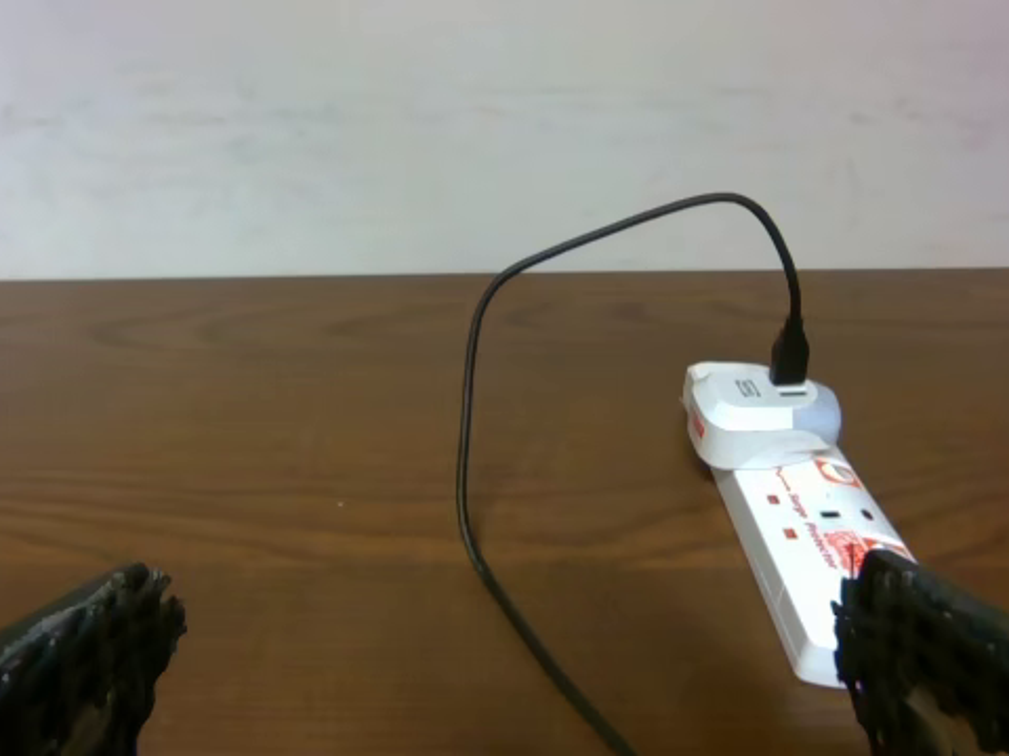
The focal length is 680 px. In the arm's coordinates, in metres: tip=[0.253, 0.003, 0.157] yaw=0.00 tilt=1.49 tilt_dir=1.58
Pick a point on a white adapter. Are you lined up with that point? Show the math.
White adapter: pixel (738, 404)
Spot straight below the gripper: below the image
Gap right in the image ≈ 0.114 m
Gap up in the image ≈ 0.219 m
Image right, in the arm's axes = (cos(yaw), sin(yaw)) = (cos(0.00), sin(0.00)) = (1.000, 0.000)
Image up, in the arm's axes = (-sin(yaw), cos(yaw)) = (0.000, 1.000)
Move = gap right · image right + gap up · image up = 0.114 · (1.000, 0.000) + 0.219 · (0.000, 1.000) = (0.114, 0.219) m
Target = tip + move = (0.253, 0.003) + (0.114, 0.219) = (0.367, 0.222) m
Length of the move = √(0.114² + 0.219²) = 0.247 m
Lined up (within 0.02 m)? 0.247 ≥ 0.02, so no
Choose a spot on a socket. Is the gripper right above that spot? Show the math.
Socket: pixel (814, 534)
Spot straight below the gripper: below the image
Gap right in the image ≈ 0.132 m
Gap up in the image ≈ 0.158 m
Image right, in the arm's axes = (cos(yaw), sin(yaw)) = (cos(0.00), sin(0.00)) = (1.000, 0.000)
Image up, in the arm's axes = (-sin(yaw), cos(yaw)) = (0.000, 1.000)
Move = gap right · image right + gap up · image up = 0.132 · (1.000, 0.000) + 0.158 · (0.000, 1.000) = (0.132, 0.158) m
Target = tip + move = (0.253, 0.003) + (0.132, 0.158) = (0.385, 0.161) m
Length of the move = √(0.132² + 0.158²) = 0.206 m
Lined up (within 0.02 m)? 0.206 ≥ 0.02, so no
